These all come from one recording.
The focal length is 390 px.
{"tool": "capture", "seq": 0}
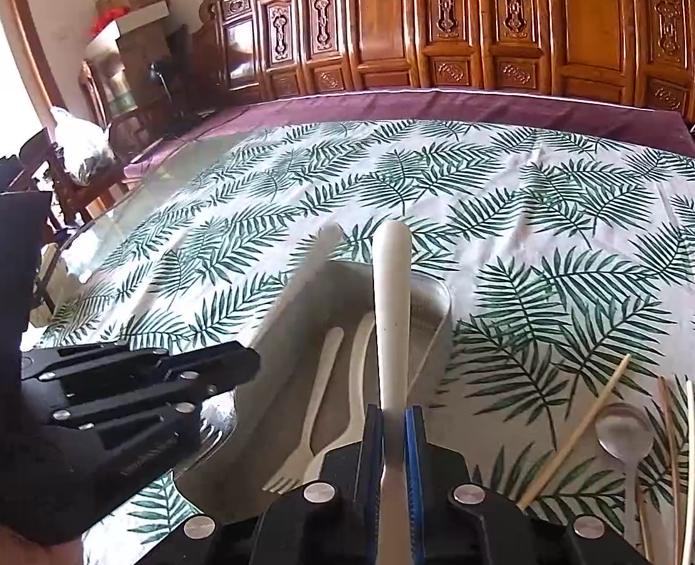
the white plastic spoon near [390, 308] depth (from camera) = 12.6 cm
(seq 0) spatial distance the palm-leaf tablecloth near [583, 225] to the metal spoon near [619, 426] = 22.8 cm
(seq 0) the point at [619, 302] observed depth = 27.0 cm
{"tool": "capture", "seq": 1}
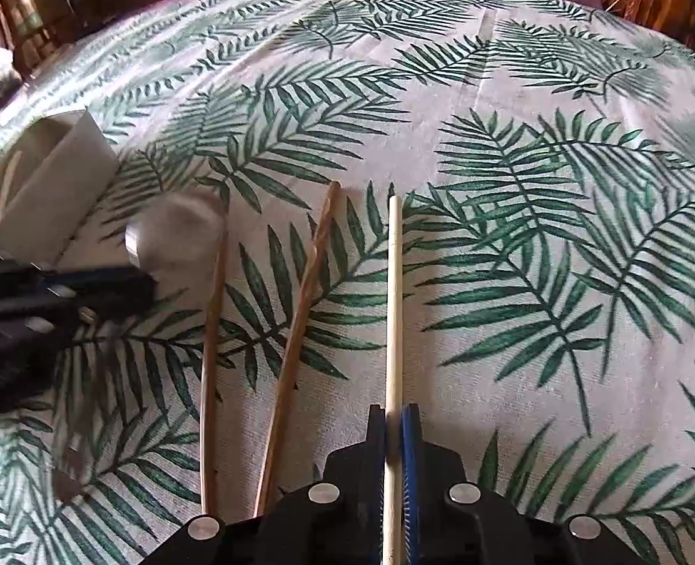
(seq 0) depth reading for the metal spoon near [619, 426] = 19.8 cm
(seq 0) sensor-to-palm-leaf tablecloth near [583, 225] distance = 34.8 cm
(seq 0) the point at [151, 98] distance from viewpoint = 156.1 cm
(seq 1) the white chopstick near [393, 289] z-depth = 14.6 cm
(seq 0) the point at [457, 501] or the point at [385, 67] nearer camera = the point at [457, 501]
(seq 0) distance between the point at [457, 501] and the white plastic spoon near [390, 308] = 6.8 cm
